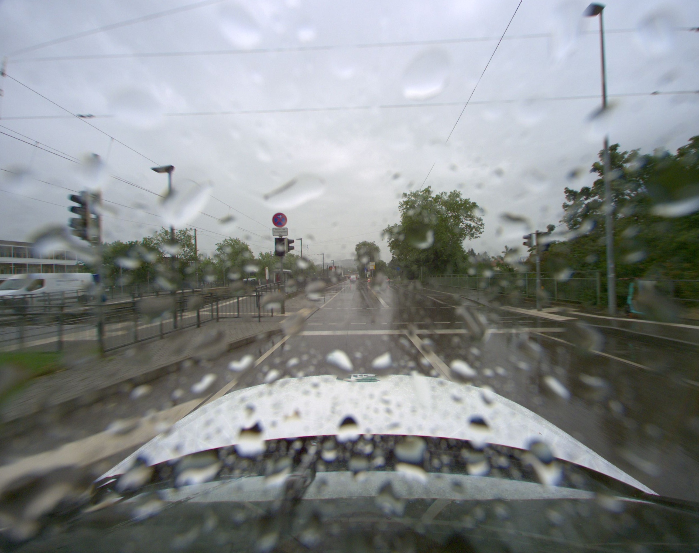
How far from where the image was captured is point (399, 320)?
8889mm

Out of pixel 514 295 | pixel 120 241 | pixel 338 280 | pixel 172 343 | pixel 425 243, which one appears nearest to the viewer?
pixel 172 343

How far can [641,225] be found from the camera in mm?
8745

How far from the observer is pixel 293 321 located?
28.9 feet

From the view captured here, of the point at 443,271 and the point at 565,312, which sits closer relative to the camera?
the point at 565,312

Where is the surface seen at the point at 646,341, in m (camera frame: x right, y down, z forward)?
(6.49, 1.46, 5.80)

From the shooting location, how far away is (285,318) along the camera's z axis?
9.29 meters

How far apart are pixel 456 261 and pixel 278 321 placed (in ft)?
103

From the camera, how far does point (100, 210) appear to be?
21.7ft

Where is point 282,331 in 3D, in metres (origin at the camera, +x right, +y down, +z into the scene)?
(-2.05, 1.59, 7.41)

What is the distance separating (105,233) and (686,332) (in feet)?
45.9

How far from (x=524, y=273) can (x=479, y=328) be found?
1042 centimetres

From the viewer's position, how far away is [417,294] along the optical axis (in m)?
20.6

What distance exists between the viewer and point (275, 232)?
1049 centimetres

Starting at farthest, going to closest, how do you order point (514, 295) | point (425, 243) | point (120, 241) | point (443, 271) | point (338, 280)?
1. point (338, 280)
2. point (120, 241)
3. point (443, 271)
4. point (425, 243)
5. point (514, 295)

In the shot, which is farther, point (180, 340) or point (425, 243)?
point (425, 243)

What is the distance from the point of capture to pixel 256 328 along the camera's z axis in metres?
7.24

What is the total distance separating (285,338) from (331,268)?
4958cm

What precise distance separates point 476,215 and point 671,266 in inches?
1115

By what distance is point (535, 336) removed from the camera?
21.3 feet

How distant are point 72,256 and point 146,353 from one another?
111 meters

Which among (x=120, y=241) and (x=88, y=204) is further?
(x=120, y=241)

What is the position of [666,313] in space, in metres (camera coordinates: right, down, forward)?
(8.55, 1.05, 7.17)
